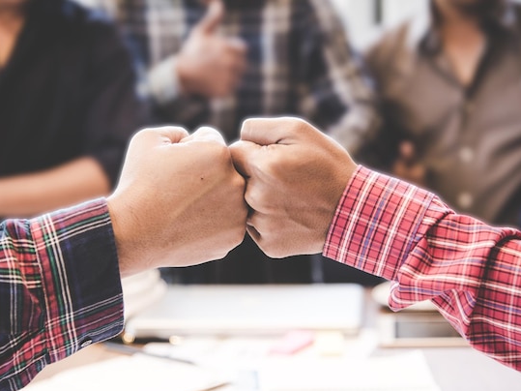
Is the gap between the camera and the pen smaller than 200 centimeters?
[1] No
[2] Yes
2
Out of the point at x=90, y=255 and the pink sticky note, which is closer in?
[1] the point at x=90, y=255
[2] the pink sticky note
1
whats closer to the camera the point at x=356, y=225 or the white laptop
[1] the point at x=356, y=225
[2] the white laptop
1
